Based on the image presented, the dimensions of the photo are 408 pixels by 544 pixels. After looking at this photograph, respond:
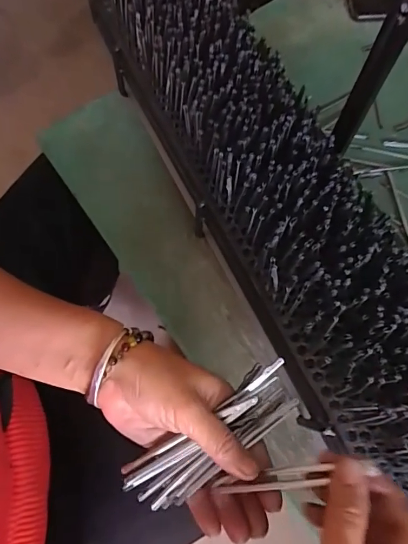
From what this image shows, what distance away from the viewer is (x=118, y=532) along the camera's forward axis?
0.425 metres

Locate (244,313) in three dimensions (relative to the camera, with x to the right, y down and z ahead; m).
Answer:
(0.040, 0.039, 0.440)

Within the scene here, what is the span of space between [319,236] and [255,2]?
1.409 ft

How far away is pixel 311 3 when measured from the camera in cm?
57.8

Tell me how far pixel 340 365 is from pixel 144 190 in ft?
0.945

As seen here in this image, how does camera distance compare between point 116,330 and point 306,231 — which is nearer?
point 116,330

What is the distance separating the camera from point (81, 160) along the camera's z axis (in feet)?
1.670

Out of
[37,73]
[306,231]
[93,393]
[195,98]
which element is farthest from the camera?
[37,73]

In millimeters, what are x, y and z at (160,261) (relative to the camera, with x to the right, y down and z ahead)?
(-49, -16, 466)

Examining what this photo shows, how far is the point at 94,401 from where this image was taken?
0.290 metres

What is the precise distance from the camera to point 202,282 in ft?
1.490

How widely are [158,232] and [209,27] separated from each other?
216 millimetres

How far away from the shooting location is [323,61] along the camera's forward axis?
1.785 ft

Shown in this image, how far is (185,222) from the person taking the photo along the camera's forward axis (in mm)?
465

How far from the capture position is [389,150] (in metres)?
0.511

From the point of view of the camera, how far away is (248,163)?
1.187 feet

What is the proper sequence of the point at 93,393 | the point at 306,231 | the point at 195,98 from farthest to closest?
the point at 195,98
the point at 306,231
the point at 93,393

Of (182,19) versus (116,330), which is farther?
(182,19)

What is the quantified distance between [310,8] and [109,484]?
64.8 cm

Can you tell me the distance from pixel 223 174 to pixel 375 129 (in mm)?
262

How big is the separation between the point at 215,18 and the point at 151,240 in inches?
9.49

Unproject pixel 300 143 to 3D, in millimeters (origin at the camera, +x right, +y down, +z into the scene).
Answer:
(84, -117, 367)

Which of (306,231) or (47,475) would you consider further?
(47,475)
